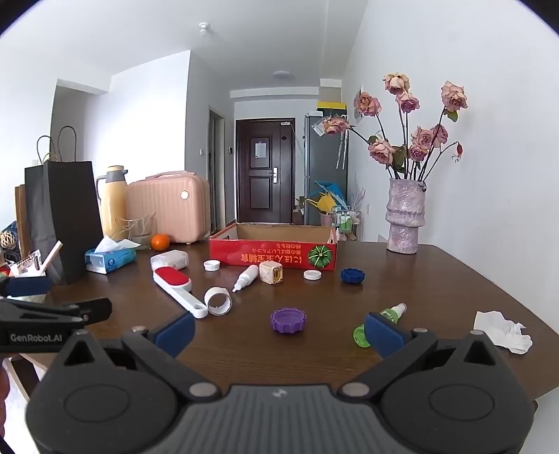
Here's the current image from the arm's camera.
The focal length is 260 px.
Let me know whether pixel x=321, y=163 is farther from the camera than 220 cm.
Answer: Yep.
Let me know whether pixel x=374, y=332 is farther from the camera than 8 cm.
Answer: Yep.
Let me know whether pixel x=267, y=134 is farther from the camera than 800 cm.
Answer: Nope.
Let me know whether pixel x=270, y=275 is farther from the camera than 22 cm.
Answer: Yep.
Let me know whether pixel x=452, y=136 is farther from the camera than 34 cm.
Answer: Yep.
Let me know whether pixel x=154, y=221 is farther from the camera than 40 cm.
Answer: Yep.
